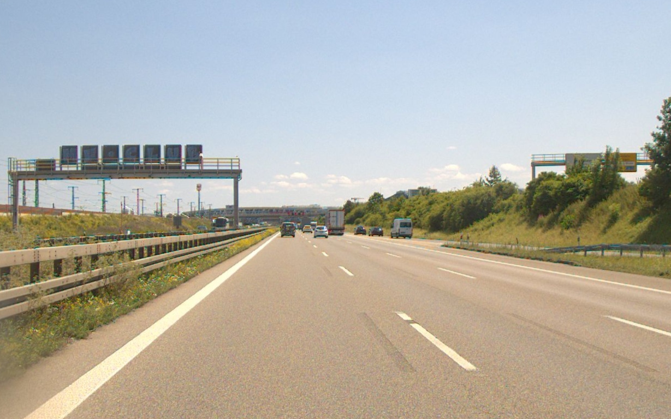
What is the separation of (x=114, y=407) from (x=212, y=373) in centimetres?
184

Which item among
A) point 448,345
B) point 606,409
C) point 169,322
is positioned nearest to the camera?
point 606,409

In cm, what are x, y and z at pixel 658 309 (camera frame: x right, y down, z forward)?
(620, 184, 1713)

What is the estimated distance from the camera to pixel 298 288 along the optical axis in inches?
832

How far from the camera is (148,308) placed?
1591 centimetres

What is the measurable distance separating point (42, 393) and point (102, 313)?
506cm

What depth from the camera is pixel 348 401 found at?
768cm

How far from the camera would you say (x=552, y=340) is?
12.1 meters

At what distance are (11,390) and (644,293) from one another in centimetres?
1705

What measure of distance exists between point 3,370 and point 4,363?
30cm

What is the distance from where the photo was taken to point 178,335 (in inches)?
474

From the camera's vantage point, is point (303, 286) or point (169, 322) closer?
point (169, 322)

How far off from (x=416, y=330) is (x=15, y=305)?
5.66m

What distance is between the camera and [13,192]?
3109 inches

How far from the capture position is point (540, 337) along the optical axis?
12.4 meters

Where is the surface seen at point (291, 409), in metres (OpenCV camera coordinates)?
(-0.37, 1.58, 7.26)

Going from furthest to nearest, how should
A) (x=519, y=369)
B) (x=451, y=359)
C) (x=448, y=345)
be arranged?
(x=448, y=345) → (x=451, y=359) → (x=519, y=369)

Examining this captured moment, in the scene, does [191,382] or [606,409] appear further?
[191,382]

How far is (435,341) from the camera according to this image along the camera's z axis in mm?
11756

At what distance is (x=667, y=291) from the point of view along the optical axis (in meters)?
22.4

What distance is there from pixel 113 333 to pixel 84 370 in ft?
10.6

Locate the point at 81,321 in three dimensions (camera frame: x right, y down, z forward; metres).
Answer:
(-3.58, 1.50, 12.28)

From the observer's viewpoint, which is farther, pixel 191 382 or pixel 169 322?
pixel 169 322
